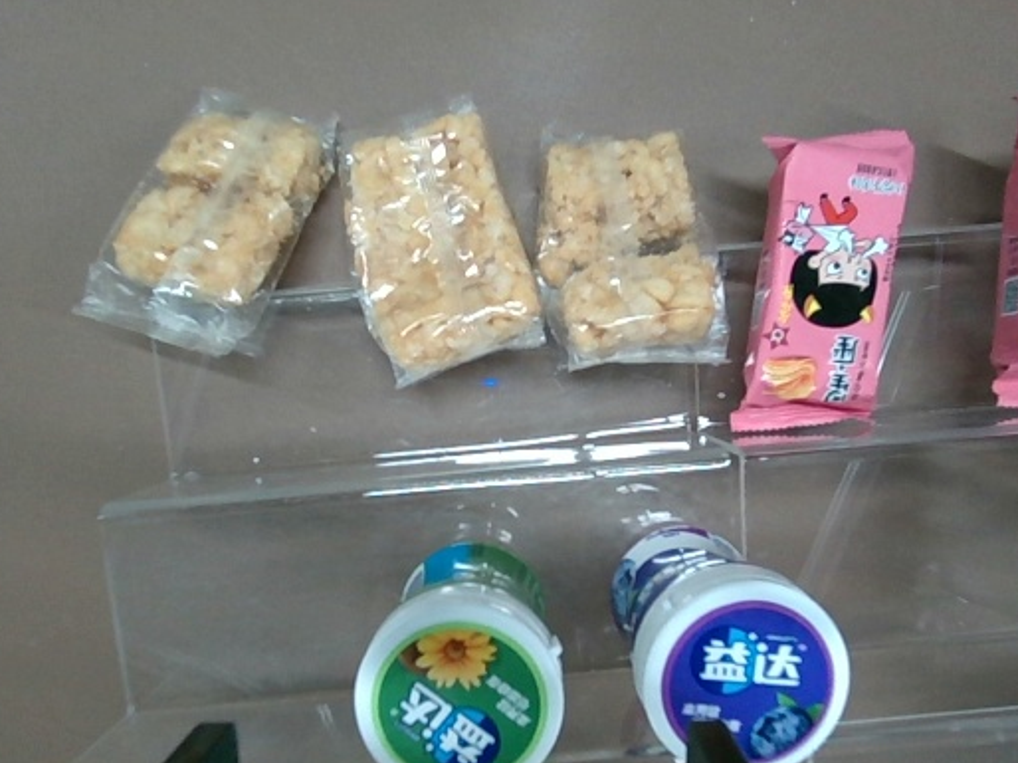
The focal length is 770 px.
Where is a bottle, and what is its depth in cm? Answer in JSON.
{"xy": [464, 688], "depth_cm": 19.7}
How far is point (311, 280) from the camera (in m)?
0.353
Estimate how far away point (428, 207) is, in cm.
32.1
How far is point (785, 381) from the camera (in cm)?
29.7
